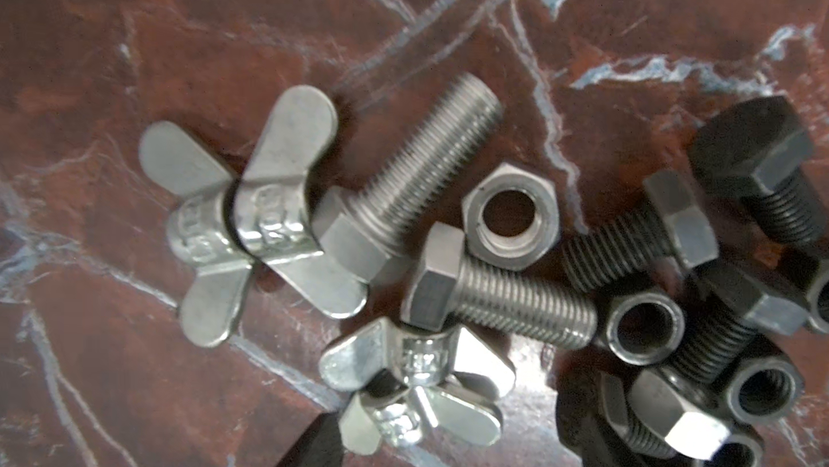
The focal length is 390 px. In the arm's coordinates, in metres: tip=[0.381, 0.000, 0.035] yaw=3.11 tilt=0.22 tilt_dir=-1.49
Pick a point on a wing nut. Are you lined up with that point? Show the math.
Wing nut: pixel (428, 413)
Going straight down, the gripper lands at: (463, 405)
Gap right in the image ≈ -0.009 m
Gap up in the image ≈ -0.002 m
Image right, in the arm's axes = (cos(yaw), sin(yaw)) = (cos(3.11), sin(3.11)) = (-1.000, 0.032)
Image up, in the arm's axes = (-sin(yaw), cos(yaw)) = (-0.032, -1.000)
Move = gap right * image right + gap up * image up = -0.009 * (-1.000, 0.032) + (-0.002) * (-0.032, -1.000) = (0.009, 0.002) m
Goal = tip + move = (0.381, 0.000) + (0.009, 0.002) = (0.390, 0.002) m
Distance to move = sqrt(0.009^2 + 0.002^2) = 0.009 m
Lined up (within 0.02 m)? 0.009 < 0.02, so yes
